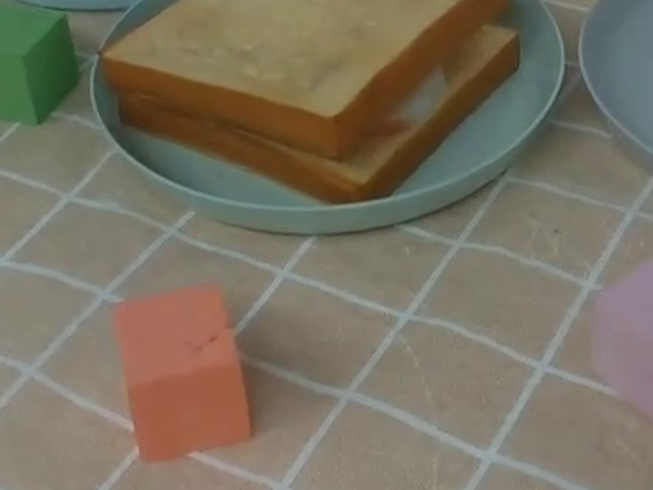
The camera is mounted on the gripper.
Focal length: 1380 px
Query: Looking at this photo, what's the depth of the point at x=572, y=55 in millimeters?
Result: 566
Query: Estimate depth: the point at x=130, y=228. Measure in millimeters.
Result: 504
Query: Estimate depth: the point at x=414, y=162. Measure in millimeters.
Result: 509
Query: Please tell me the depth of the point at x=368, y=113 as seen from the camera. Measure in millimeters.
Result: 486
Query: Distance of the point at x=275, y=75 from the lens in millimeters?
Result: 494
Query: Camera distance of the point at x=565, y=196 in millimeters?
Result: 500
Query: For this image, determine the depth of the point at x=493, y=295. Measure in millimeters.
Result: 466
